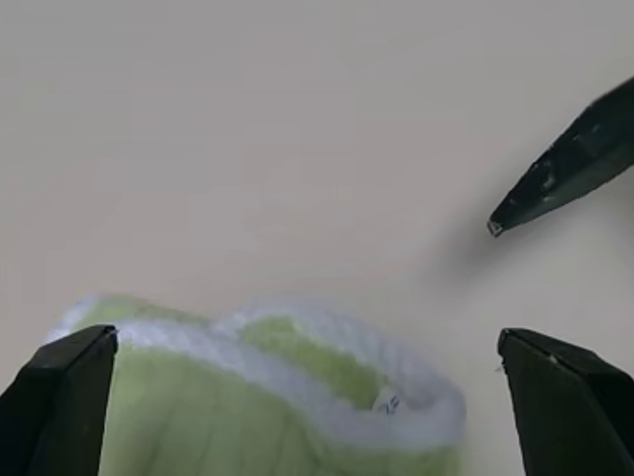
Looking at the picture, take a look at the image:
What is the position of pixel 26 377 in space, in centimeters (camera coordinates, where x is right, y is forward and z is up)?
(-4.1, 9.2, -2.0)

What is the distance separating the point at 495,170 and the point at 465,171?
0.036 feet

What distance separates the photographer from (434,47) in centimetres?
31.6

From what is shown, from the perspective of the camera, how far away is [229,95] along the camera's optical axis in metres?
0.317

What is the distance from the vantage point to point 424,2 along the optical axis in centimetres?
33.3

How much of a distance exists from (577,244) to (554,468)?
0.542 feet

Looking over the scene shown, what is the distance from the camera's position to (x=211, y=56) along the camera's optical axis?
332mm

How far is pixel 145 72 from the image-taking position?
333mm

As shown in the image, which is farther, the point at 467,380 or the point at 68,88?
the point at 68,88

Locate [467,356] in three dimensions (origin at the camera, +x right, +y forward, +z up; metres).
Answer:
(0.050, 0.235, -0.040)

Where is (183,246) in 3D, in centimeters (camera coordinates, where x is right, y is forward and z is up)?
(-5.4, 27.4, -0.4)

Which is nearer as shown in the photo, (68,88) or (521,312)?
(521,312)

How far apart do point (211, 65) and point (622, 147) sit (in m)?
0.195

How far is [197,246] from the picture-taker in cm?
27.3

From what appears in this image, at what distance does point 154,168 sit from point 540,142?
159mm

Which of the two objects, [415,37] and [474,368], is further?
[415,37]

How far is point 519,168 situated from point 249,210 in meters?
0.106

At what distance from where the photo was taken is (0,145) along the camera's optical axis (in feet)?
1.050

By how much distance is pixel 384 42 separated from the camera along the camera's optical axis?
32.2cm

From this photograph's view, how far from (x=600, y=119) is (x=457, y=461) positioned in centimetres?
10.8

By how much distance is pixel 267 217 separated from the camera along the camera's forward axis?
27.7 centimetres
